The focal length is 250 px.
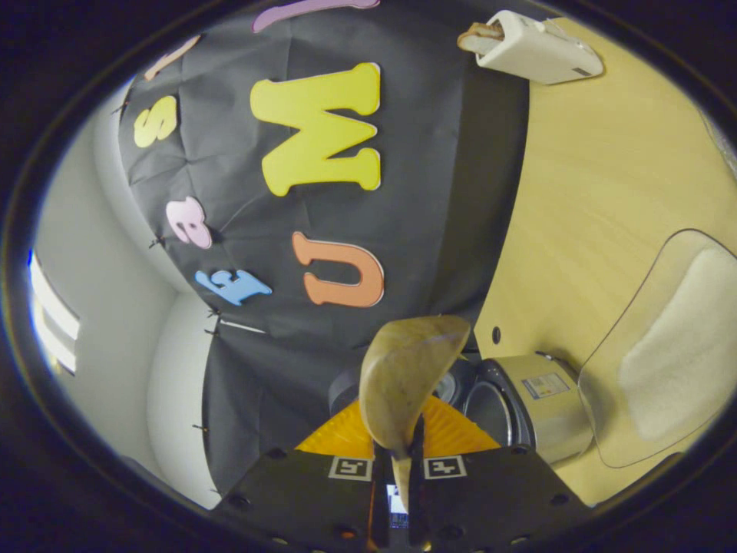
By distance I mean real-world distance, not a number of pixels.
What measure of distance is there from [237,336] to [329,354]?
514 millimetres

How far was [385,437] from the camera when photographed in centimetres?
7.9

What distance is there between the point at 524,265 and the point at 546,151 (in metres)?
0.315

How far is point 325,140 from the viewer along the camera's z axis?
0.486m

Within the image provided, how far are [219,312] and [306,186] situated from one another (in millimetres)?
889

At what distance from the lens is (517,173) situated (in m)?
0.502

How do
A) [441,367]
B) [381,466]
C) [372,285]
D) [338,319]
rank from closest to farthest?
[381,466] < [441,367] < [372,285] < [338,319]

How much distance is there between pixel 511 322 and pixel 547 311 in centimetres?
17.4

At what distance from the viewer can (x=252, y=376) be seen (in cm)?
114.7

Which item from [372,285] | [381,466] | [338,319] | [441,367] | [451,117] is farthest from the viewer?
[338,319]

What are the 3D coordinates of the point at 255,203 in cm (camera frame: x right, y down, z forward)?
(-31.5, -23.5, 62.4)

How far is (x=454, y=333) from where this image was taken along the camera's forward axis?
0.087 metres

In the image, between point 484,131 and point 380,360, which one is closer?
point 380,360

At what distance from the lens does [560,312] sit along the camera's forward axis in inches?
15.08

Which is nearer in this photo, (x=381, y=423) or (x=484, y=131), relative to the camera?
(x=381, y=423)

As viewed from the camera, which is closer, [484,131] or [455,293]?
[484,131]

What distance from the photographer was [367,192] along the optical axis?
1.919 feet

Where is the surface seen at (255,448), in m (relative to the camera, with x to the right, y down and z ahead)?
(-0.565, 0.877, 0.817)

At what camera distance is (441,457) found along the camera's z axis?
0.059m

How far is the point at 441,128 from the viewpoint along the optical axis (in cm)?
44.7

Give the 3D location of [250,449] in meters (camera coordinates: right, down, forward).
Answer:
(-0.602, 0.905, 0.822)

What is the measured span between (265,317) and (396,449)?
3.560 feet

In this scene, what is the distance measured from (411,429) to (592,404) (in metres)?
0.415
